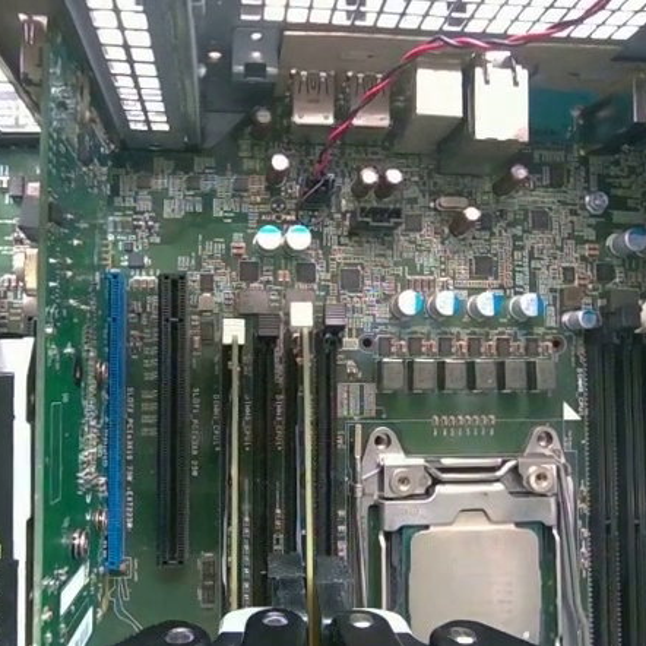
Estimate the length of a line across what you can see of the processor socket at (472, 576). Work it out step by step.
Physical span: about 4.4 cm
Edge pixels: (408, 576), (541, 576)
Span in pixels = 541 - 408 = 133 px
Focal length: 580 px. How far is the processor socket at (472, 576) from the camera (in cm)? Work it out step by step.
Distance from the camera = focal length * physical span / span in pixels = 580 * 4.4 / 133 = 19.2 cm
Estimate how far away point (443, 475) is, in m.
0.19
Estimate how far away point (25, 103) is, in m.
0.16
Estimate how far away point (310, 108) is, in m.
0.18
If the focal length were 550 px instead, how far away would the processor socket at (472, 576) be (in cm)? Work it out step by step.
Distance from the camera = focal length * physical span / span in pixels = 550 * 4.4 / 133 = 18.2 cm
